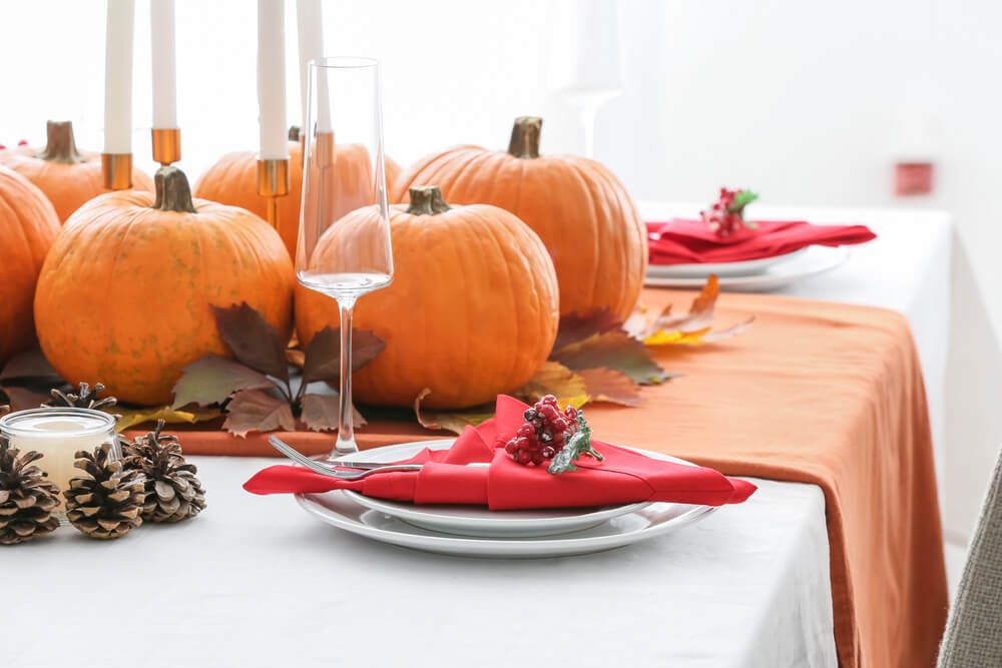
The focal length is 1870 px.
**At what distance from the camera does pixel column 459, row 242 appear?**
1.447 metres

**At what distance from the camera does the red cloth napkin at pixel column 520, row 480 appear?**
1.172 metres

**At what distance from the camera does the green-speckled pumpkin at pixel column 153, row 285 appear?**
1.404 metres

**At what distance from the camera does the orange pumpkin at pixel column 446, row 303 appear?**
1.440 metres

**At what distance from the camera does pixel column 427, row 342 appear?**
1.444 metres

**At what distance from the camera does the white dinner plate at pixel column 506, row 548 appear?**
1.130 metres

